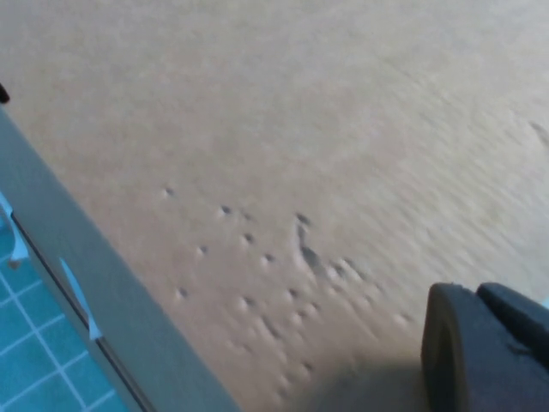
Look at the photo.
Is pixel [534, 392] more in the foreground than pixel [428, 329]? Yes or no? yes
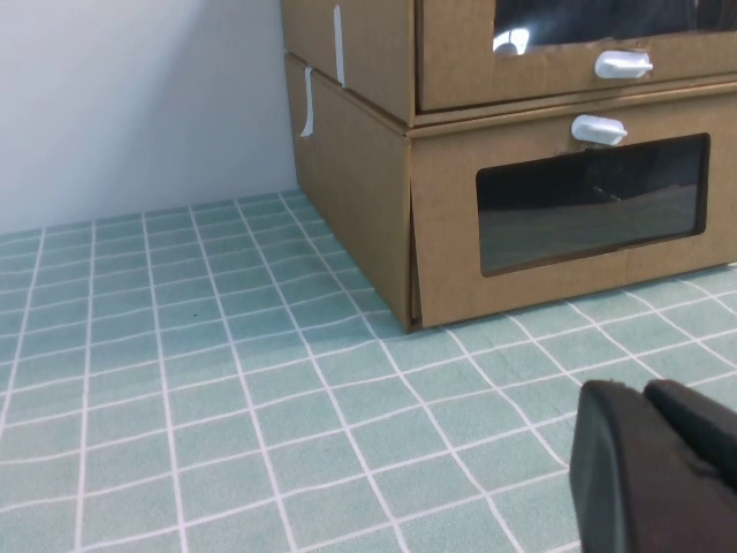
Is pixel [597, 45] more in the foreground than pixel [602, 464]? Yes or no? no
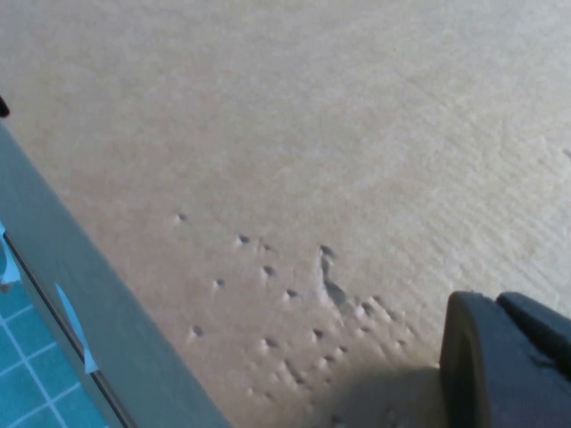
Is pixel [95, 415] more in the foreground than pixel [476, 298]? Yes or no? no
